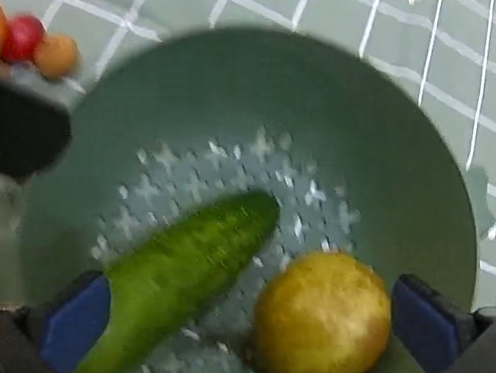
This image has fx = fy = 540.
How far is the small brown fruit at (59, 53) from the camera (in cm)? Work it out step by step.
Real span ≈ 2.8 cm
Endpoints: (44, 78), (70, 36)
Span in the image = √((70 − 44)² + (78 − 36)²) = 49 px
Depth = focal length × real span ÷ span in the image = 540 × 2.8 ÷ 49 = 30.9 cm
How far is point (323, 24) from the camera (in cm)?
34.7
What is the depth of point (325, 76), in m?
0.258
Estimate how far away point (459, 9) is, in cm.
38.0
